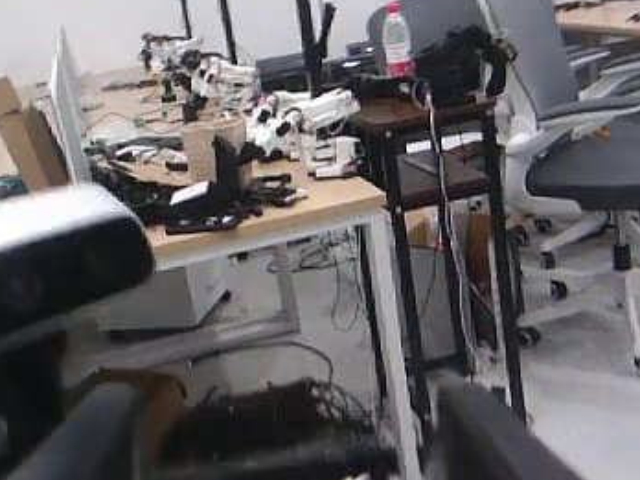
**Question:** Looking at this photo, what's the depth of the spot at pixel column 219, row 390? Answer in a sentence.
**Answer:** From the lens, the spot at pixel column 219, row 390 is about 268.6 centimeters away.

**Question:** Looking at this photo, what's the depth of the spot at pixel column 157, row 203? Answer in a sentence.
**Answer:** From the lens, the spot at pixel column 157, row 203 is about 187.4 centimeters away.

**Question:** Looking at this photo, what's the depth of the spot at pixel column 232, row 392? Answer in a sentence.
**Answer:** From the lens, the spot at pixel column 232, row 392 is about 263.4 centimeters away.

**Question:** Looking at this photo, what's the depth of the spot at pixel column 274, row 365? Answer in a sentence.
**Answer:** From the lens, the spot at pixel column 274, row 365 is about 279.1 centimeters away.

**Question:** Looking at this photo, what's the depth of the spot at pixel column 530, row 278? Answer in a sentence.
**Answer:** From the lens, the spot at pixel column 530, row 278 is about 309.0 centimeters away.

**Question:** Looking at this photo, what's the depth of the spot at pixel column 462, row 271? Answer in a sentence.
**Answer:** From the lens, the spot at pixel column 462, row 271 is about 255.7 centimeters away.

